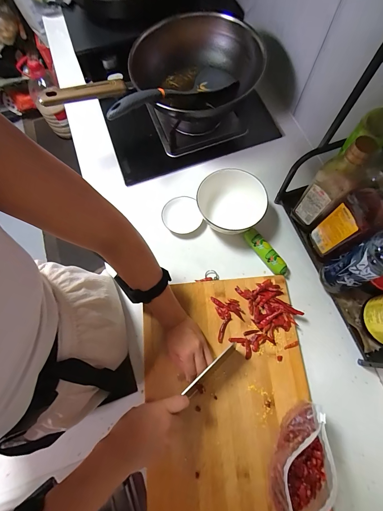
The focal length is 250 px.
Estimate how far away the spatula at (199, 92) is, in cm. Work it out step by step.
Edge pixels: (107, 119), (233, 76)
Real span ≈ 30.4 cm
Span in pixels = √((233 - 107)² + (119 - 76)²) = 133 px
Depth = focal length · real span / span in pixels = 250 · 30.4 / 133 = 57.1 cm
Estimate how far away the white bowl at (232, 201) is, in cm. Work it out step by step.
Edge pixels: (196, 201), (268, 201)
Real span ≈ 16.6 cm
Span in pixels = 268 - 196 = 72 px
Depth = focal length · real span / span in pixels = 250 · 16.6 / 72 = 57.6 cm
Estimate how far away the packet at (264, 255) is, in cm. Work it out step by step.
Edge pixels: (247, 230), (287, 277)
Real span ≈ 13.9 cm
Span in pixels = √((287 - 247)² + (277 - 230)²) = 62 px
Depth = focal length · real span / span in pixels = 250 · 13.9 / 62 = 56.0 cm
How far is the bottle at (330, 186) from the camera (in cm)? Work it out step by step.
Edge pixels: (294, 216), (377, 143)
Real span ≈ 20.2 cm
Span in pixels = √((377 - 294)² + (216 - 143)²) = 111 px
Depth = focal length · real span / span in pixels = 250 · 20.2 / 111 = 45.5 cm
